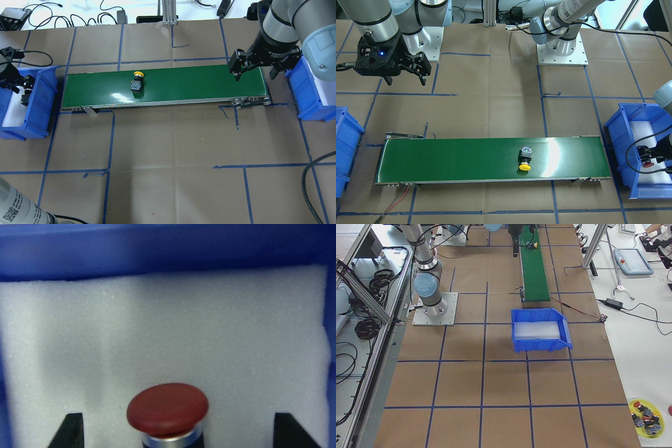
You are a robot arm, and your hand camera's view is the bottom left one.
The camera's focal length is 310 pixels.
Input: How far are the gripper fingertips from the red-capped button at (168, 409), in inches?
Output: Looks like 0.3 inches.
